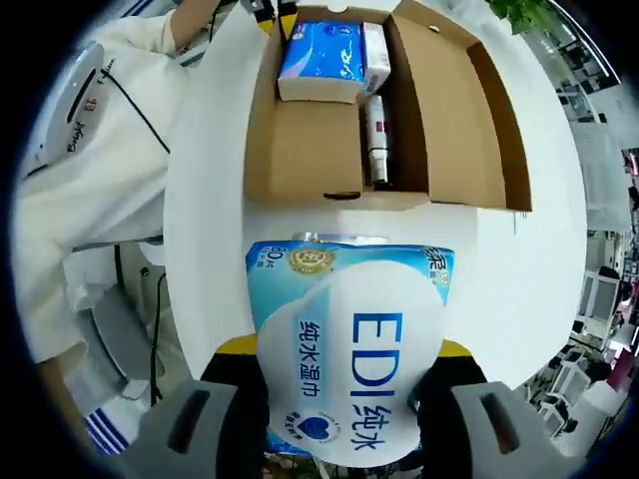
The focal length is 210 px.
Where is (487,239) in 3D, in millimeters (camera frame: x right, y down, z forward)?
(245, -6, 272)

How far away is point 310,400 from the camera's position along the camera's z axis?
0.212 feet

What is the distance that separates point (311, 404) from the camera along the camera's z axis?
6.4cm

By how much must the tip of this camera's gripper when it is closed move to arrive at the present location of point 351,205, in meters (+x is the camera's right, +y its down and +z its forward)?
(0.006, -0.094, 0.079)

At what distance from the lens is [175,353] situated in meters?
0.911

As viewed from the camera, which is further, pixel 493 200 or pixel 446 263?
pixel 493 200

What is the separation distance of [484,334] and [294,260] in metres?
0.387

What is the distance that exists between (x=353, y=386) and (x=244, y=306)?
0.218m

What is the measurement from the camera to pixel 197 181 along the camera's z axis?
8.94 inches

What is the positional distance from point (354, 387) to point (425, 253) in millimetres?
61

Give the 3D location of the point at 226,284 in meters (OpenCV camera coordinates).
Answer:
(-0.138, 0.052, 0.238)

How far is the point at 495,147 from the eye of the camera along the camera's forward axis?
19.2cm

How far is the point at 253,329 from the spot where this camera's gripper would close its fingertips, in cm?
17.6

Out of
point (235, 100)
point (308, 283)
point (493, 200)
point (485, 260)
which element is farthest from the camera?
point (485, 260)

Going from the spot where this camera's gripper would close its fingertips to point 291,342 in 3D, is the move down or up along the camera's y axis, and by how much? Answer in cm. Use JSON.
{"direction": "up", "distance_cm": 1.9}

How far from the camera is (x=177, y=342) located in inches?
35.86

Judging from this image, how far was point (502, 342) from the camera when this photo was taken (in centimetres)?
29.4

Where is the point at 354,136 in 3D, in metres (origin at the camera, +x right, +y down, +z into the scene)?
(0.026, -0.136, 0.240)

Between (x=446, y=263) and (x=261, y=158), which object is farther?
(x=261, y=158)

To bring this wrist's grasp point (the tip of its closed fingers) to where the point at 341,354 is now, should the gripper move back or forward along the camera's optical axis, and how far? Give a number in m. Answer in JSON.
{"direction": "back", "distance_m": 0.062}

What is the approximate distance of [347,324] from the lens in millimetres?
67

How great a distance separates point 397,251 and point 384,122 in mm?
197

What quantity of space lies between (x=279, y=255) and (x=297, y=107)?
0.236 metres

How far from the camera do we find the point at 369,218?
25.0 cm

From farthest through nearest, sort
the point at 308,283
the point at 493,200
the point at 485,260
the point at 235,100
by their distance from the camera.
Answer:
1. the point at 485,260
2. the point at 235,100
3. the point at 493,200
4. the point at 308,283

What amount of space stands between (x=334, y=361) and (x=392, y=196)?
129 millimetres

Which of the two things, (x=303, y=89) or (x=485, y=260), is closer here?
(x=303, y=89)
